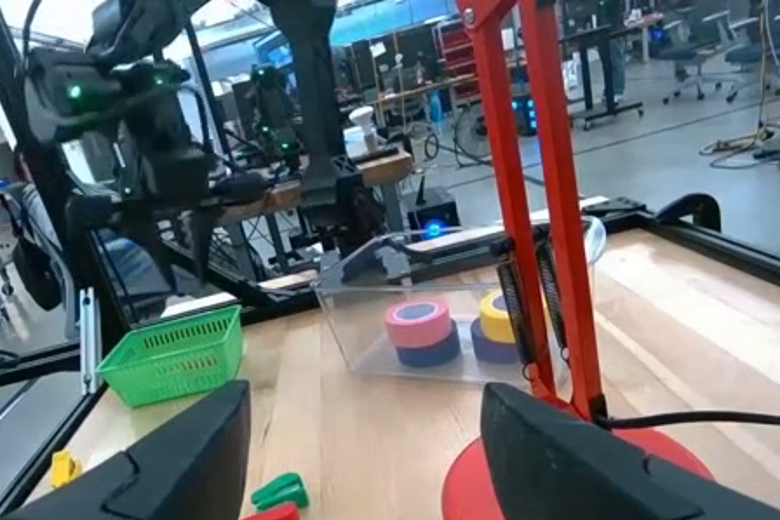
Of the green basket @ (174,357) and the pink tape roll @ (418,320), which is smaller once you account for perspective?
pink tape roll
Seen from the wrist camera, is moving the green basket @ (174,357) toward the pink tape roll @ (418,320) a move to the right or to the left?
right
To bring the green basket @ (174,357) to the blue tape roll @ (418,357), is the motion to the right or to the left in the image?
right
